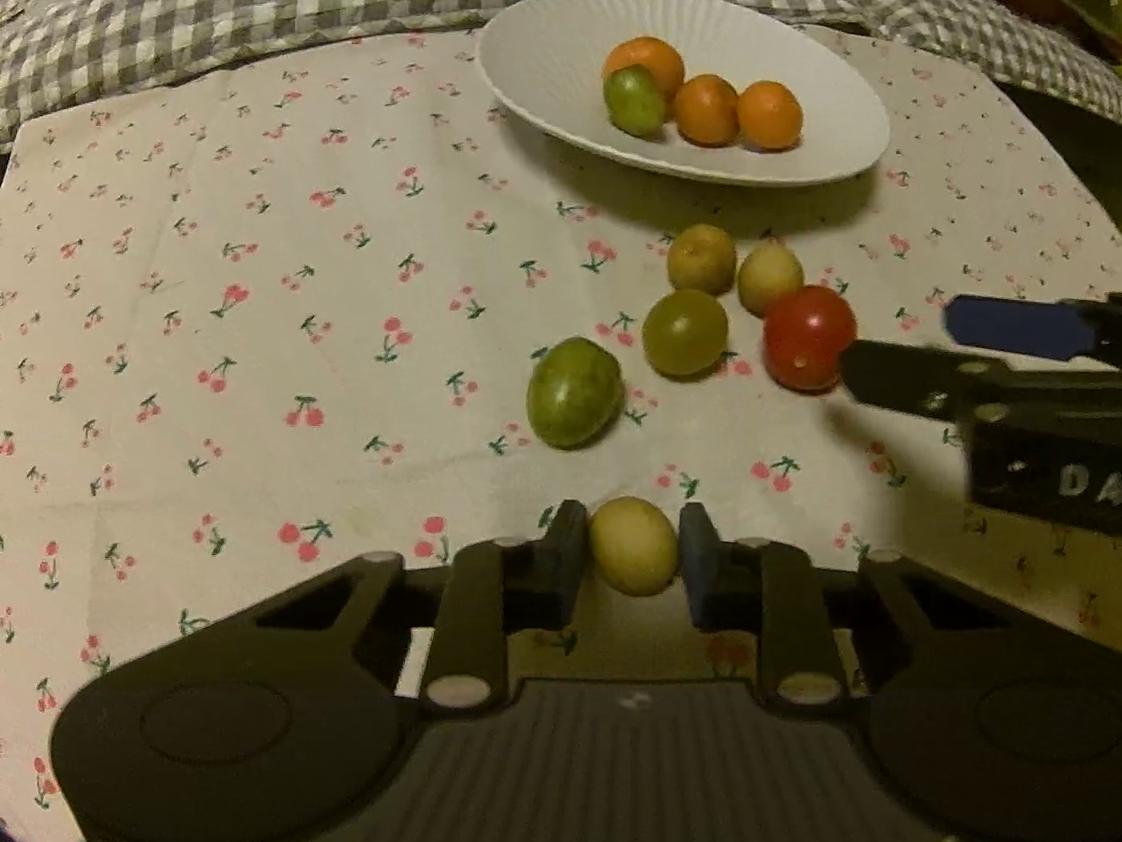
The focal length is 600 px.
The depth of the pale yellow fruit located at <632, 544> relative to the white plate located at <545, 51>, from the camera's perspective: closer.
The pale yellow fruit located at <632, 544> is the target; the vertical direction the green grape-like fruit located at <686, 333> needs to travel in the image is down.
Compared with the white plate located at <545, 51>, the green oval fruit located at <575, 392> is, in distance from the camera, closer.
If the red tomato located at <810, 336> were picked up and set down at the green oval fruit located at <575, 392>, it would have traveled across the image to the left.
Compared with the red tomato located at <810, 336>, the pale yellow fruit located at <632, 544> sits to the left in the photo.
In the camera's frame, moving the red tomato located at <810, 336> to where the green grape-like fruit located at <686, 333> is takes 1.7 inches to the left, 0.0 inches up and 0.0 inches forward.
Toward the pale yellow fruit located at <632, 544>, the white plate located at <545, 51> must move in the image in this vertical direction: down.
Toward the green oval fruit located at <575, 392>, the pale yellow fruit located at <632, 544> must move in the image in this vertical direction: up.
